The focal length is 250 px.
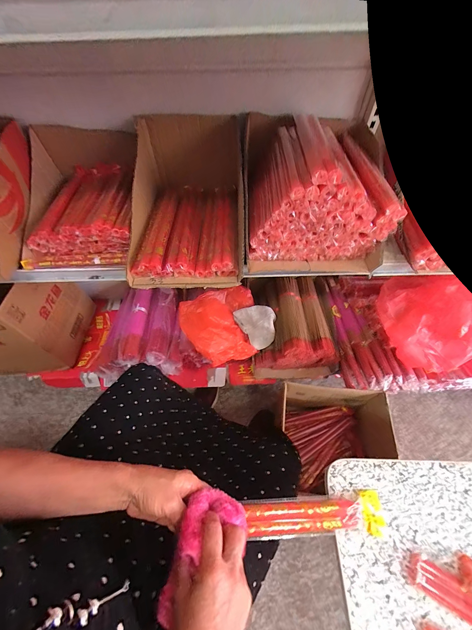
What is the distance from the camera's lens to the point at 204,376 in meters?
1.003

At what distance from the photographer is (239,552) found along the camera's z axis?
0.950 feet

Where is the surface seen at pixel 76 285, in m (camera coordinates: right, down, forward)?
(-0.794, -0.148, 1.228)

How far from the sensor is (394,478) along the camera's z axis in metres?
0.408

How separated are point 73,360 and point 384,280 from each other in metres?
1.344

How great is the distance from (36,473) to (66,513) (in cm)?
6.3

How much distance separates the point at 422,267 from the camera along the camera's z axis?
0.581 metres

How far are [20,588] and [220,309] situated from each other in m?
0.868

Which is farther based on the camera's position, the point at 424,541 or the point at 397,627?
the point at 424,541

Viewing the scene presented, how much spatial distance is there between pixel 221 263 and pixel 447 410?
119.6cm

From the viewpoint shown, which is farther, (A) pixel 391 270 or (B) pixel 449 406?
(B) pixel 449 406

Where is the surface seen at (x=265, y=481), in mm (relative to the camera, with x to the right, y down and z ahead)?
(56, 316, 468)

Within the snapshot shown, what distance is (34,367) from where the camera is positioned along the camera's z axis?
3.351ft

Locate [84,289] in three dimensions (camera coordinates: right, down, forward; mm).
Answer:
(-843, -145, 1373)

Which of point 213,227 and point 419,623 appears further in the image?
point 213,227

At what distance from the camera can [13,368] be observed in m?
1.008

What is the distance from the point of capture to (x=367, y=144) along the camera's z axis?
58.3cm

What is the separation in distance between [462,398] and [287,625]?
1.073 meters

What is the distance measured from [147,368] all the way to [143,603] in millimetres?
440

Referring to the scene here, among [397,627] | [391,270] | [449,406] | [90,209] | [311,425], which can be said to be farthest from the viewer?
[449,406]

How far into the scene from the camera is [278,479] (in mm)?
473

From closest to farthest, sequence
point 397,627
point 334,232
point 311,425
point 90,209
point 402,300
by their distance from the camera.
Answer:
point 397,627
point 334,232
point 90,209
point 402,300
point 311,425

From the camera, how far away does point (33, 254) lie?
26.69 inches
